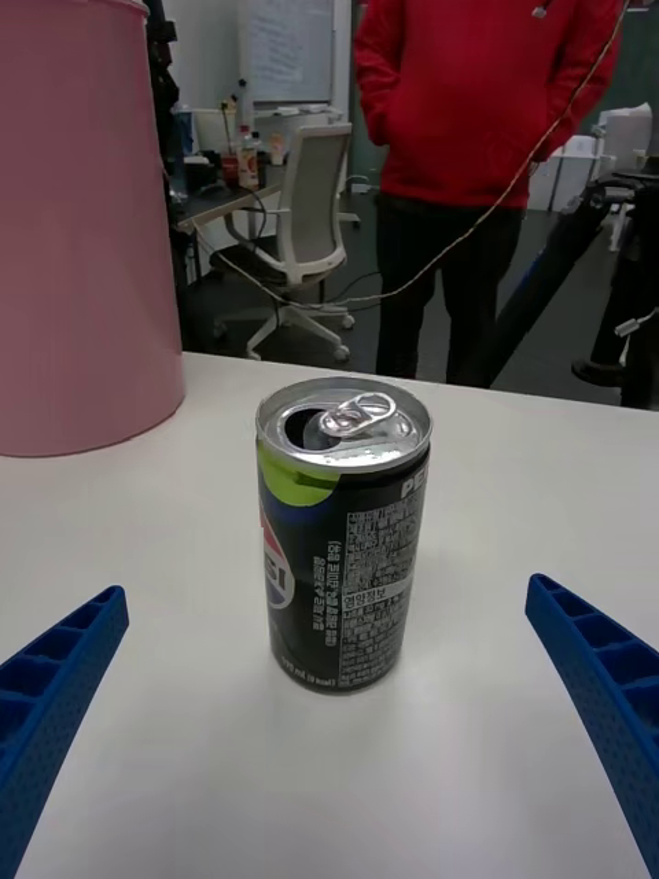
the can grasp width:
5 cm.
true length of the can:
11 cm.
